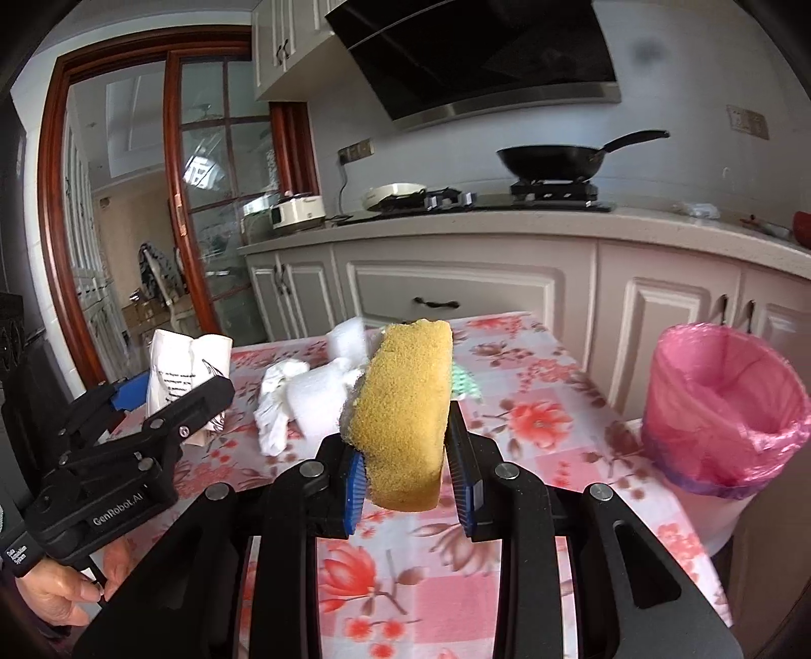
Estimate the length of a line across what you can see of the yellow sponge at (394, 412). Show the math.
Real size: about 2.9 cm
Edges: (354, 408), (447, 418)
Apparent size = sqrt((447 - 354)^2 + (418 - 408)^2) = 94 px
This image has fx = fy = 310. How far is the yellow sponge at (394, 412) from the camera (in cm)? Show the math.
Depth = focal length * real size / apparent size = 310 * 2.9 / 94 = 9.6 cm
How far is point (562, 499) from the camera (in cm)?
6.9
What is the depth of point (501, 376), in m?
0.408
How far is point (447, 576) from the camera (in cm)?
17.7
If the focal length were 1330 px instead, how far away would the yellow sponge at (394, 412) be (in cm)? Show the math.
Depth = focal length * real size / apparent size = 1330 * 2.9 / 94 = 41.0 cm
